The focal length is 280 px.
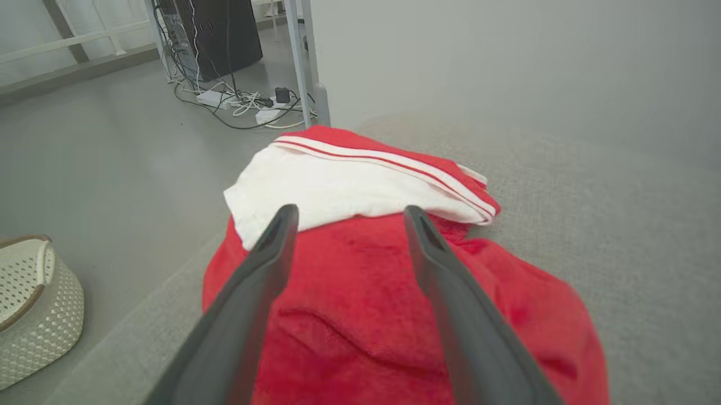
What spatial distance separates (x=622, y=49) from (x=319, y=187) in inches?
22.80

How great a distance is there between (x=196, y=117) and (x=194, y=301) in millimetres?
1343

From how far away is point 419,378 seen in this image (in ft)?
0.38

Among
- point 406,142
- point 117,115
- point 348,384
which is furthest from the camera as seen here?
point 117,115

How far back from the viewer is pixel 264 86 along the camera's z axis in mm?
1469

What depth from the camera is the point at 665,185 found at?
226 mm

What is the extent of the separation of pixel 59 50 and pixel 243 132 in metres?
1.51

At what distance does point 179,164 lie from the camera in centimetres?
100.4

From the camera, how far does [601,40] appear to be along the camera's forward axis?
0.44 metres

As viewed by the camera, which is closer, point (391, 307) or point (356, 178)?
point (391, 307)

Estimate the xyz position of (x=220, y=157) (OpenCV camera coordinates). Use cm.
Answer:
(-51.9, -14.1, 102.8)

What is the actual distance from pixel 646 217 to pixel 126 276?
3.020ft

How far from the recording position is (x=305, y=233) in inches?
6.02

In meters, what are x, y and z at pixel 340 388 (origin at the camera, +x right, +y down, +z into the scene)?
(-0.008, 0.084, 0.118)

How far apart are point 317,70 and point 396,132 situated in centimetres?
55.3

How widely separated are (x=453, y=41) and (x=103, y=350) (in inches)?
26.65

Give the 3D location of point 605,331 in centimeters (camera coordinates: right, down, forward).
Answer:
(13.0, 7.2, 13.9)

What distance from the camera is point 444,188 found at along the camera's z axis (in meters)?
0.16

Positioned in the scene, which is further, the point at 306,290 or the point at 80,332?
the point at 80,332

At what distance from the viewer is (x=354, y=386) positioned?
4.62 inches

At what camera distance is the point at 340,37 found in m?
0.69

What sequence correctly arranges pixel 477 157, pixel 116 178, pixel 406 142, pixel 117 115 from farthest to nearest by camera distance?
pixel 117 115 → pixel 116 178 → pixel 406 142 → pixel 477 157

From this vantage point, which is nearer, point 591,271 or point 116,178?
point 591,271
